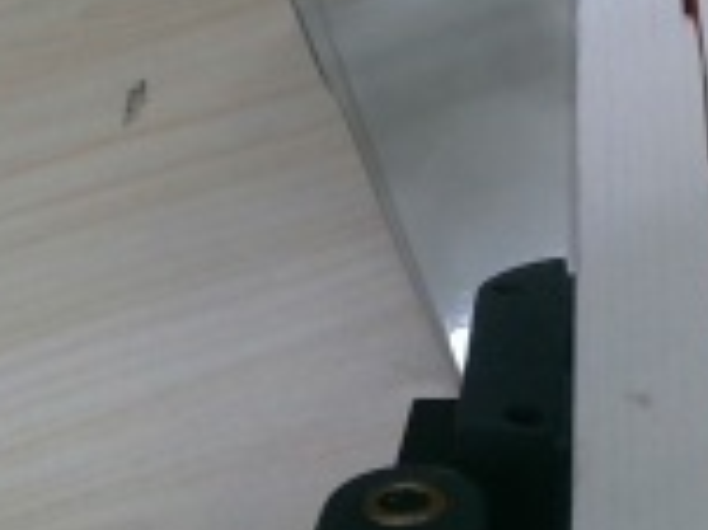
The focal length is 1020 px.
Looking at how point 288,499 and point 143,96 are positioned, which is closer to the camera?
point 288,499

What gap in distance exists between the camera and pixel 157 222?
0.291 meters

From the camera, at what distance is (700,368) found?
0.075m

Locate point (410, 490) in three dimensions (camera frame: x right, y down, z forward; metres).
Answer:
(0.004, 0.017, 0.077)

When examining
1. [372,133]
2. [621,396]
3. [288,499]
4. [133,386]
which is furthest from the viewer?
[372,133]

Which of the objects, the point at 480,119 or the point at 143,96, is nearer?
the point at 480,119

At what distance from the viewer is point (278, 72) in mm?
309

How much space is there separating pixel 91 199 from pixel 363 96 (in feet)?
0.261

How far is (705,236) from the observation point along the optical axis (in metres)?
0.082

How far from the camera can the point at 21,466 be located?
0.863 ft

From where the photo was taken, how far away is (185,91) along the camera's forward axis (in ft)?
1.021

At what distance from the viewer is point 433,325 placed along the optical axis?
0.259m

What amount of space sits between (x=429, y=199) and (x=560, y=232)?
37 mm

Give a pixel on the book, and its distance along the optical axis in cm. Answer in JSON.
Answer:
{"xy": [668, 321], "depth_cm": 7.8}

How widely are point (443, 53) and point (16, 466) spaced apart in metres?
0.158

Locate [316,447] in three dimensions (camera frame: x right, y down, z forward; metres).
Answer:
(-0.008, 0.044, 0.250)

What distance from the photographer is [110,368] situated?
0.891 feet

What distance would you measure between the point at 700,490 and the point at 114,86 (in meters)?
0.273
